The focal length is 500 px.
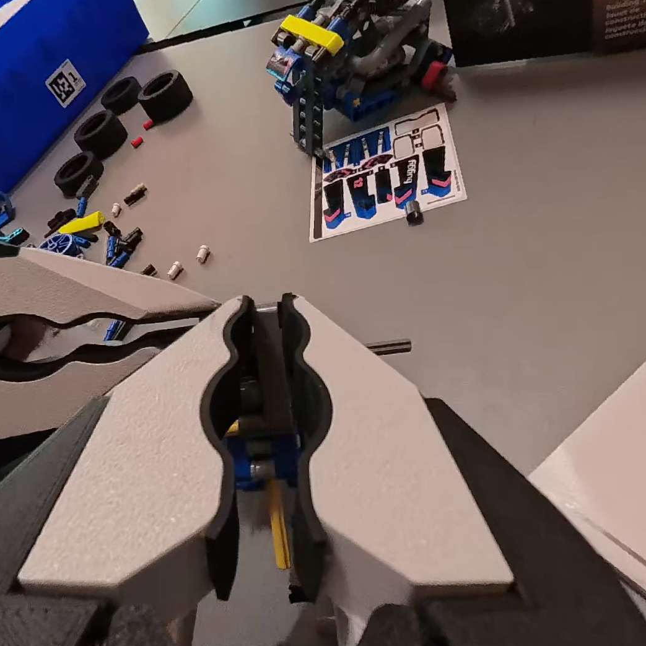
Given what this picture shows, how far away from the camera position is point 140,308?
6.02 inches

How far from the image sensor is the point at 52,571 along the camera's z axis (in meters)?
0.059

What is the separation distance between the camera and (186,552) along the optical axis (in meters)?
0.064

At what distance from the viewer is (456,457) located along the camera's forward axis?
84mm

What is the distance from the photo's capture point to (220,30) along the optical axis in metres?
0.529

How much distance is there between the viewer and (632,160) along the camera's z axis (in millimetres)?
228

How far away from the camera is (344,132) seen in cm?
32.0

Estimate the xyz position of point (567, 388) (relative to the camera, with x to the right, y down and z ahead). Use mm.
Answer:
(80, 23, 179)

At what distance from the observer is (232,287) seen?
10.63 inches

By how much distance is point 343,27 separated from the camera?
26.7 centimetres
